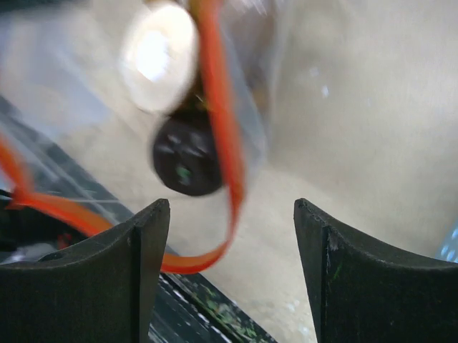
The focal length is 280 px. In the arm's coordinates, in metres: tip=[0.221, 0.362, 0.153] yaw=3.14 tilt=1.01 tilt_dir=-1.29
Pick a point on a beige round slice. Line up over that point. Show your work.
Beige round slice: at (159, 53)
Spot straight below the gripper: (290, 197)
Error right in the picture ≈ -0.051 m
Error up in the picture ≈ 0.096 m
Picture right, in the arm's axes = (cos(yaw), sin(yaw)) = (cos(3.14), sin(3.14)) = (-1.000, 0.002)
Picture up, in the arm's axes = (-sin(yaw), cos(yaw)) = (-0.002, -1.000)
Move = error right × picture right + error up × picture up = -0.051 × (-1.000, 0.002) + 0.096 × (-0.002, -1.000) = (0.051, -0.096) m
Target = tip + move = (0.221, 0.362) + (0.051, -0.096) = (0.272, 0.266) m
Length of the move = √(0.051² + (-0.096)²) = 0.109 m
Lined up before moving (within 0.02 m)? 0.109 ≥ 0.02, so no
